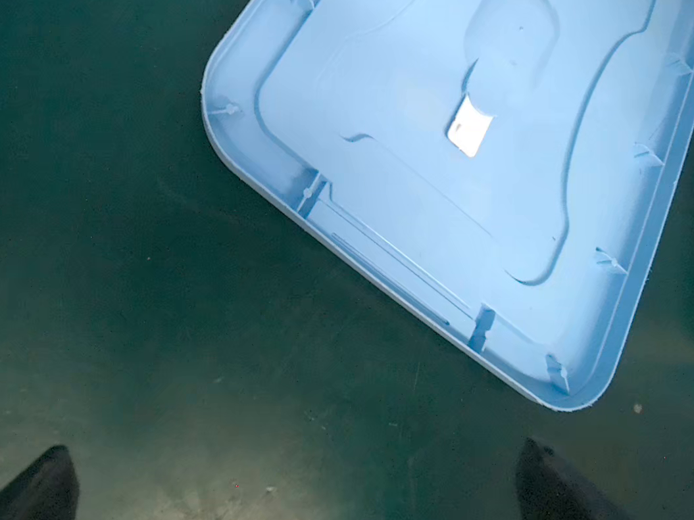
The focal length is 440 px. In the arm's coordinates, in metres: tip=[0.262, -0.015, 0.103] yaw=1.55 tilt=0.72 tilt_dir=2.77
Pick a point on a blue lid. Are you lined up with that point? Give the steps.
Blue lid: pixel (457, 116)
Spot straight below the gripper: (223, 385)
Error right in the picture ≈ 0.118 m
Error up in the picture ≈ 0.117 m
Picture right, in the arm's axes = (cos(yaw), sin(yaw)) = (cos(1.55), sin(1.55)) = (0.021, 1.000)
Picture up, in the arm's axes = (-sin(yaw), cos(yaw)) = (-1.000, 0.021)
Move = error right × picture right + error up × picture up = 0.118 × (0.021, 1.000) + 0.117 × (-1.000, 0.021) = (-0.115, 0.120) m
Target = tip + move = (0.262, -0.015) + (-0.115, 0.120) = (0.147, 0.105) m
Distance to move = √((-0.115)² + 0.120²) = 0.166 m
Lined up (within 0.02 m)? 0.166 ≥ 0.02, so no
